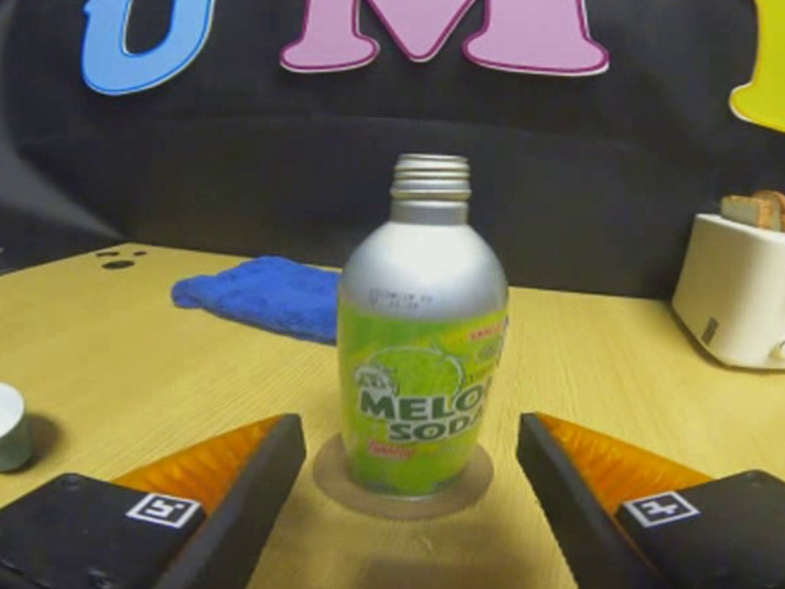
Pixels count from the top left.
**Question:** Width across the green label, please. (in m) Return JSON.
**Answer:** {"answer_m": 0.058}

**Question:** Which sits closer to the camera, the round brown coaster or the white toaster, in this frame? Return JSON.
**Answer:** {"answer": "round brown coaster"}

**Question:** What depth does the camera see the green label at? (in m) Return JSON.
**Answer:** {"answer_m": 0.139}

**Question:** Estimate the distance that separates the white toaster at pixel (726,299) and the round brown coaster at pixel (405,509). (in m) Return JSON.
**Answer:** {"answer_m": 0.332}

